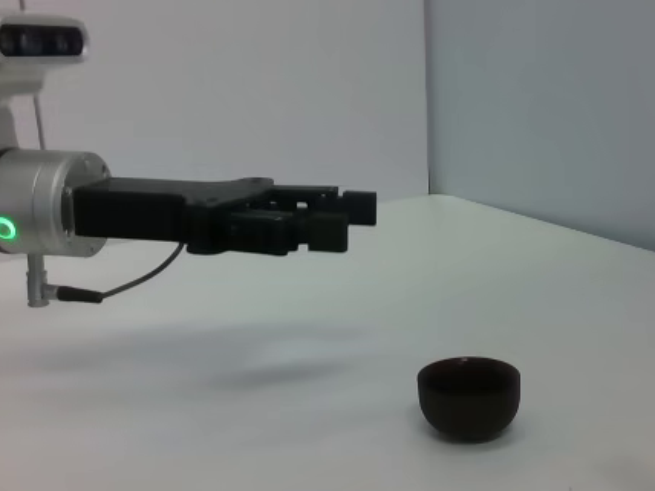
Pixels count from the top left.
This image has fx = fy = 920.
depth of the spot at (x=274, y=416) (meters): 0.487
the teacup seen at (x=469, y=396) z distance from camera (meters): 0.433
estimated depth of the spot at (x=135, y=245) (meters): 0.872
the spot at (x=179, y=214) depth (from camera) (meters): 0.483
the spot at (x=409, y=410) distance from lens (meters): 0.483
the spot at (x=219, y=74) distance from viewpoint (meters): 0.880
